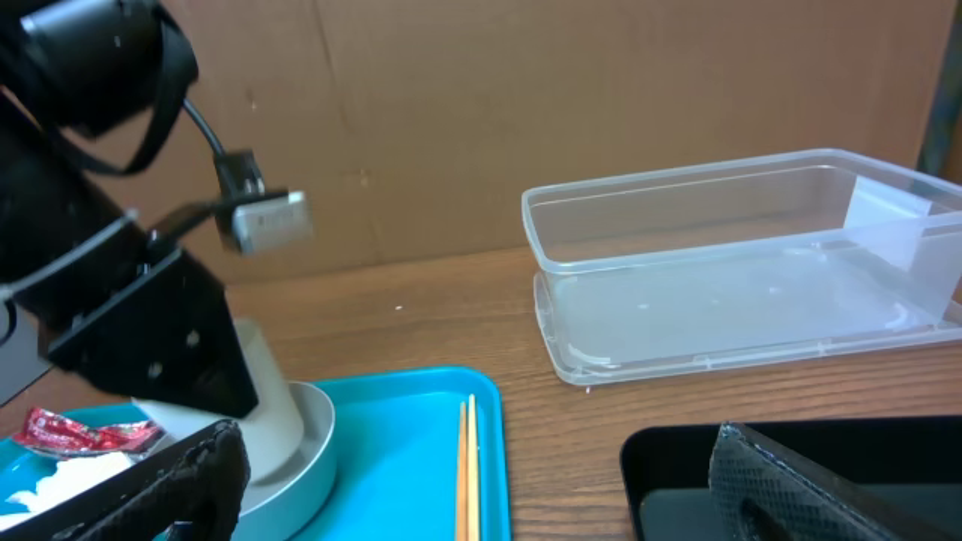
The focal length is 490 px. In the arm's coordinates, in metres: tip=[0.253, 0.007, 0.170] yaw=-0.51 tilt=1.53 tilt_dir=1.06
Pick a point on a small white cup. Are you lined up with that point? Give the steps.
Small white cup: pixel (272, 426)
Where the gripper would land, going straight down: below the image
Error right in the image ≈ -0.141 m
Error up in the image ≈ 0.148 m
Image right, in the arm's axes = (cos(yaw), sin(yaw)) = (cos(-0.51), sin(-0.51)) = (0.873, -0.488)
Image up, in the arm's axes = (-sin(yaw), cos(yaw)) = (0.488, 0.873)
Move = error right × image right + error up × image up = -0.141 × (0.873, -0.488) + 0.148 × (0.488, 0.873) = (-0.051, 0.198) m
New position = tip + move = (0.253, 0.007) + (-0.051, 0.198) = (0.202, 0.205) m
Length of the move = √((-0.051)² + 0.198²) = 0.204 m
Lined up (within 0.02 m)? 0.204 ≥ 0.02, so no
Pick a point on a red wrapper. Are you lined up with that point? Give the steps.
Red wrapper: pixel (54, 436)
Where the gripper would land, going straight down: below the image
Error right in the image ≈ -0.349 m
Error up in the image ≈ 0.201 m
Image right, in the arm's axes = (cos(yaw), sin(yaw)) = (cos(-0.51), sin(-0.51)) = (0.873, -0.488)
Image up, in the arm's axes = (-sin(yaw), cos(yaw)) = (0.488, 0.873)
Move = error right × image right + error up × image up = -0.349 × (0.873, -0.488) + 0.201 × (0.488, 0.873) = (-0.207, 0.346) m
New position = tip + move = (0.253, 0.007) + (-0.207, 0.346) = (0.046, 0.353) m
Length of the move = √((-0.207)² + 0.346²) = 0.403 m
Lined up (within 0.02 m)? 0.403 ≥ 0.02, so no
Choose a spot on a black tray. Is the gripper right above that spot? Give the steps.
Black tray: pixel (896, 456)
Where the gripper would land, going straight down: below the image
Error right in the image ≈ 0.200 m
Error up in the image ≈ 0.115 m
Image right, in the arm's axes = (cos(yaw), sin(yaw)) = (cos(-0.51), sin(-0.51)) = (0.873, -0.488)
Image up, in the arm's axes = (-sin(yaw), cos(yaw)) = (0.488, 0.873)
Move = error right × image right + error up × image up = 0.200 × (0.873, -0.488) + 0.115 × (0.488, 0.873) = (0.231, 0.003) m
New position = tip + move = (0.253, 0.007) + (0.231, 0.003) = (0.484, 0.010) m
Length of the move = √(0.231² + 0.003²) = 0.231 m
Lined up (within 0.02 m)? 0.231 ≥ 0.02, so no
